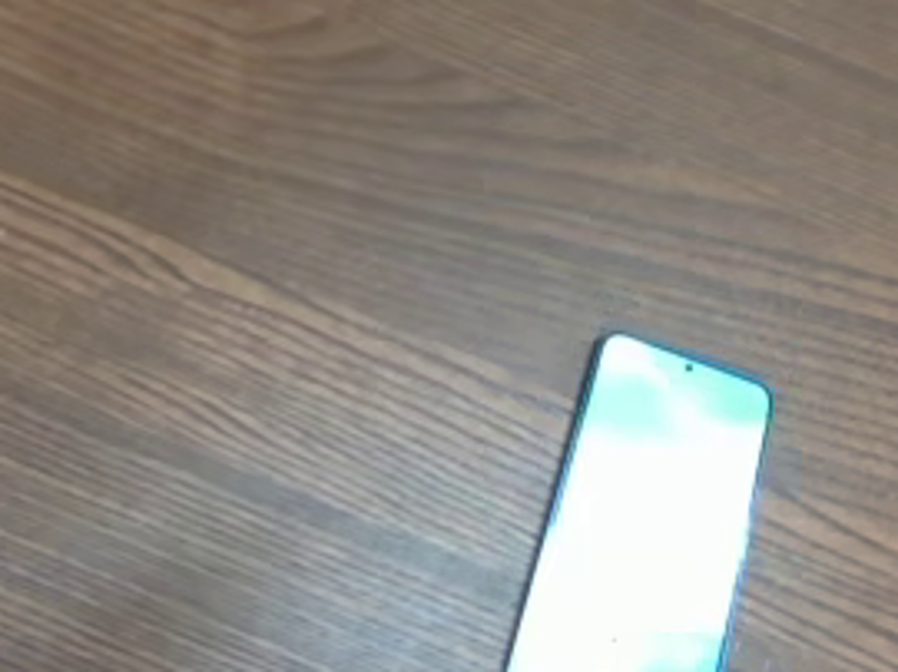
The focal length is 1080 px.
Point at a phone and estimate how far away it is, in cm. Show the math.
Position in the image: (627, 614)
Edges: (546, 539), (734, 591)
Size in the image = √((734 - 546)² + (591 - 539)²) = 195 px
Physical size ≈ 7.5 cm
Distance = focal length · physical size / size in the image = 1080 · 7.5 / 195 = 41.5 cm
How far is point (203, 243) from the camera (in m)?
0.426
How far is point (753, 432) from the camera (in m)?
0.430
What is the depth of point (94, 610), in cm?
36.6
